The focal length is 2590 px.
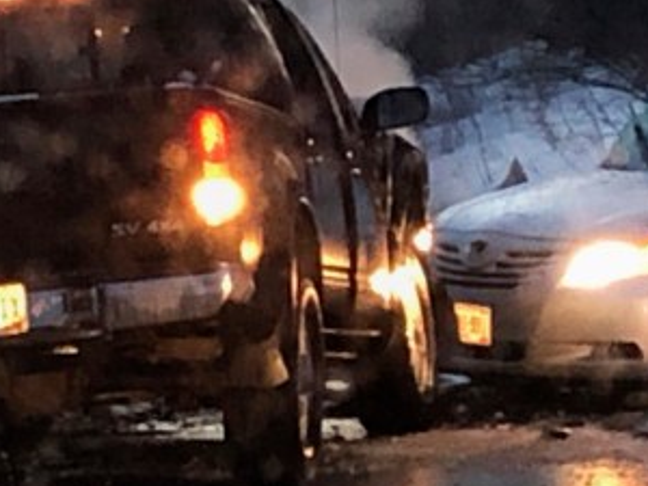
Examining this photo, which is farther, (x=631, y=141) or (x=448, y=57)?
(x=448, y=57)

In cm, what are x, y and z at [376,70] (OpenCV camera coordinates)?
(67, -220, 3291)

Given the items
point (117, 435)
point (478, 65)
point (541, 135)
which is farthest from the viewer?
point (478, 65)

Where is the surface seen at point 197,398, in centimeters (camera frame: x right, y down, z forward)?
(-50, 61, 1028)

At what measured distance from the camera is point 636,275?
1090cm

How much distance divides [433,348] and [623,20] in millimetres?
17508

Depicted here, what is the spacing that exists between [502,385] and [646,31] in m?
16.3

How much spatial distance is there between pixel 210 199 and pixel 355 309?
224 cm

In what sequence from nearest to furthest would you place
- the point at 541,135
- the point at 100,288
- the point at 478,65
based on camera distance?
the point at 100,288, the point at 541,135, the point at 478,65

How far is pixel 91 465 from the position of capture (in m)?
10.4

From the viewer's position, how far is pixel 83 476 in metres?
10.1

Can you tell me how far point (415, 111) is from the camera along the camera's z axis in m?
11.4

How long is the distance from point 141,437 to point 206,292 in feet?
8.07

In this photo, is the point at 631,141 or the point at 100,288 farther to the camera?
the point at 631,141

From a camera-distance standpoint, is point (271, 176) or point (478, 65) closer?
point (271, 176)

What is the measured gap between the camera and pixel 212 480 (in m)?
9.88

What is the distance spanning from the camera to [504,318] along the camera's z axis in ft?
36.9

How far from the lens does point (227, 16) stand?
10.8 meters

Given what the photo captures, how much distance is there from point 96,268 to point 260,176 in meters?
0.74

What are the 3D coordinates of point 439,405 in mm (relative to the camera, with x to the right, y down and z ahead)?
(538, 753, 12062)

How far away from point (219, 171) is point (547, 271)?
2.68m

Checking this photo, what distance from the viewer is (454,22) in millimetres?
34483

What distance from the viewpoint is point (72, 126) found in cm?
879
